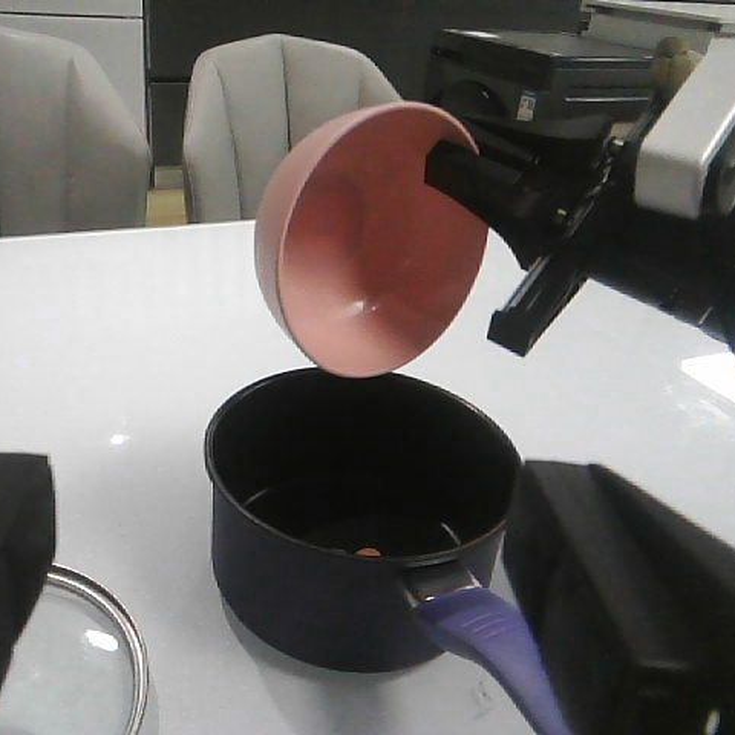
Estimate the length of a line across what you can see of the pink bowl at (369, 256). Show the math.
True size ≈ 12.8 cm
Edge pixels: (352, 111), (388, 371)
Size in pixels = sqrt((388 - 352)^2 + (371 - 111)^2) = 262 px
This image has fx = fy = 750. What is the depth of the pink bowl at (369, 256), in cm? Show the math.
Depth = focal length * true size / size in pixels = 750 * 12.8 / 262 = 36.6 cm
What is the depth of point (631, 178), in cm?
30.9
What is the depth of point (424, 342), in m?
0.39
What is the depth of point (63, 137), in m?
1.29
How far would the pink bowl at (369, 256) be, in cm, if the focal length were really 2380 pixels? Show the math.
Depth = focal length * true size / size in pixels = 2380 * 12.8 / 262 = 116.3 cm
